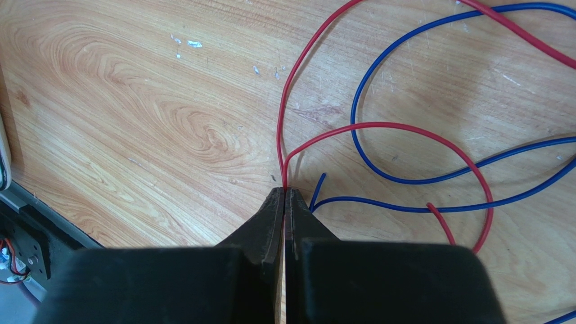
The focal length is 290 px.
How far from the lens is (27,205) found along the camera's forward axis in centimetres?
33.4

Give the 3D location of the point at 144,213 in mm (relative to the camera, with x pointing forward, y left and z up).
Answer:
(222, 108, -41)

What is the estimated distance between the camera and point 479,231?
0.384 ft

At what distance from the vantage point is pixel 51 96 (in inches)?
8.73

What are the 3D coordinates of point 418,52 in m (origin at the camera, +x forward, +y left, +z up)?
(0.105, -0.049, 0.039)

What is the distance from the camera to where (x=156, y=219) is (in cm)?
21.6

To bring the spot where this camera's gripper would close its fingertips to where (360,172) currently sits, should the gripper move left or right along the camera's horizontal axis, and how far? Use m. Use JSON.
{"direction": "right", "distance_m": 0.035}

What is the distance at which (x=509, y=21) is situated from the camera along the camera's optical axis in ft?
0.297

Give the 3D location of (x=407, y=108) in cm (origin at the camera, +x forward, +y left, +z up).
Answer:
(11.3, -4.8, 2.0)

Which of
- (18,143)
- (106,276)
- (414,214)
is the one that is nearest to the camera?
(106,276)

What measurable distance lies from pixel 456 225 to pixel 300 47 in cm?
10.0

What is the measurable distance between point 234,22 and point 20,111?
0.790ft

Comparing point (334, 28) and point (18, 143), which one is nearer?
point (334, 28)

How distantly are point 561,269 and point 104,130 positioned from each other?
0.261m

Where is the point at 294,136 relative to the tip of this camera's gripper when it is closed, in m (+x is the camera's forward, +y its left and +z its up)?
(-0.010, -0.006, 0.029)

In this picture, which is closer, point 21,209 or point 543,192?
point 543,192

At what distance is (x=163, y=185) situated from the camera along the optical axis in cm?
19.9

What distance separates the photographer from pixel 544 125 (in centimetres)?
9.6

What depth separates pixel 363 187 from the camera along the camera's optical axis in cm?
13.3

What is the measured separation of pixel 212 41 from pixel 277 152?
0.063 m

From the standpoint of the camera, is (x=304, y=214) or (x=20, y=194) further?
(x=20, y=194)

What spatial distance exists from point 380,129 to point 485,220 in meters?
0.055

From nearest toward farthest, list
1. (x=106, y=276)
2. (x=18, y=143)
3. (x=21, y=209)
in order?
(x=106, y=276), (x=18, y=143), (x=21, y=209)

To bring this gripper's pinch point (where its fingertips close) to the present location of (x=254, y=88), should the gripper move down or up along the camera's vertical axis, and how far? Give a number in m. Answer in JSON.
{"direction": "up", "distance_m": 0.052}

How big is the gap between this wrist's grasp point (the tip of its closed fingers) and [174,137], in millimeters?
78

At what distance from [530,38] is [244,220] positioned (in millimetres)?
152

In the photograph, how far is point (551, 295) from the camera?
114 mm
